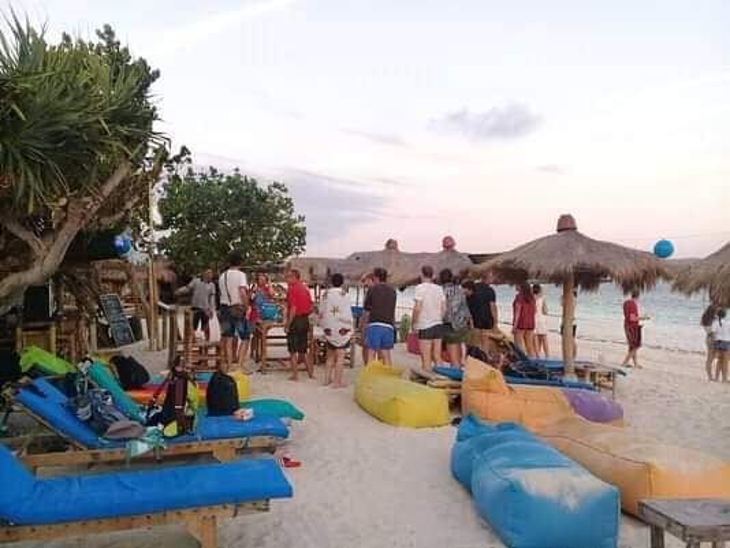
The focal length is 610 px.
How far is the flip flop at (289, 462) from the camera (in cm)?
507.6
